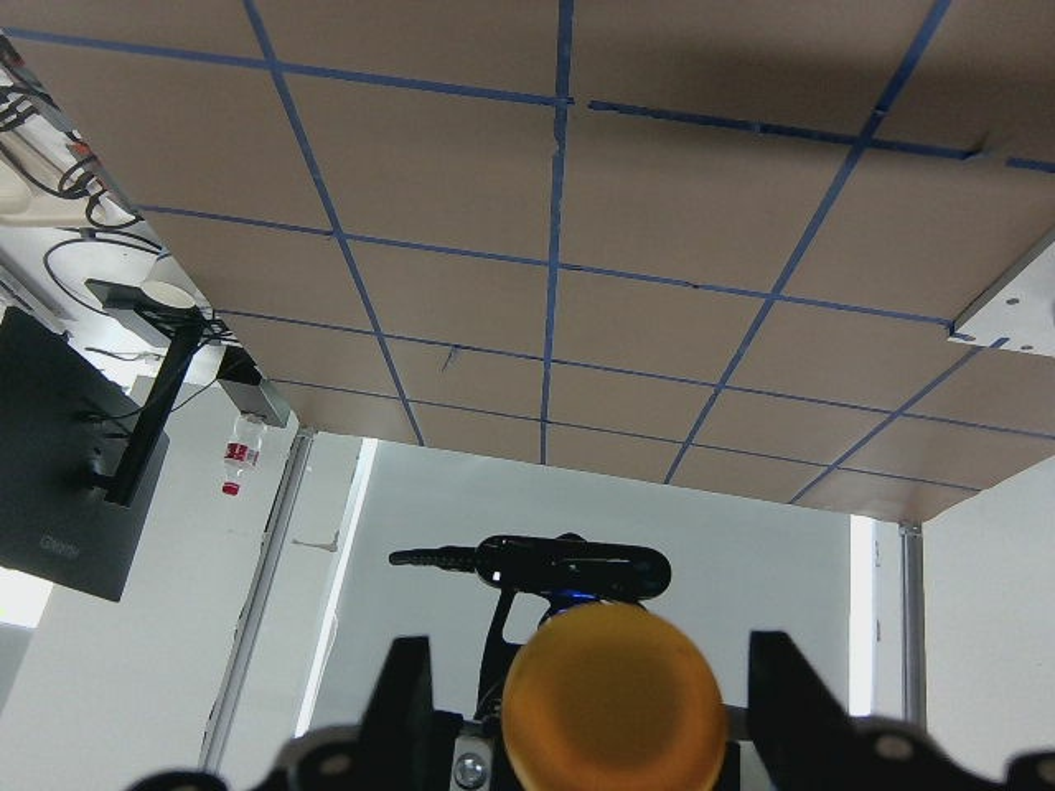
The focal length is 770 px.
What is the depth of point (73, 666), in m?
2.14
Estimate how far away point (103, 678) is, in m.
2.14
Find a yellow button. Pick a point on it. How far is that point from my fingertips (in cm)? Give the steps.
Where the fingertips would meet: at (587, 671), depth ≈ 16.0 cm
Yellow button: at (610, 699), depth ≈ 14.9 cm
Ahead = object depth - fingertip depth = 14.9 - 16.0 = -1.1 cm
Right of the fingertips ≈ 0.4 cm
Down from the fingertips ≈ 0.2 cm
Distance = √(ahead² + right² + down²) = √((-1.1)² + 0.4² + 0.2²) = 1.2 cm
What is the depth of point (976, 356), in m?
0.88
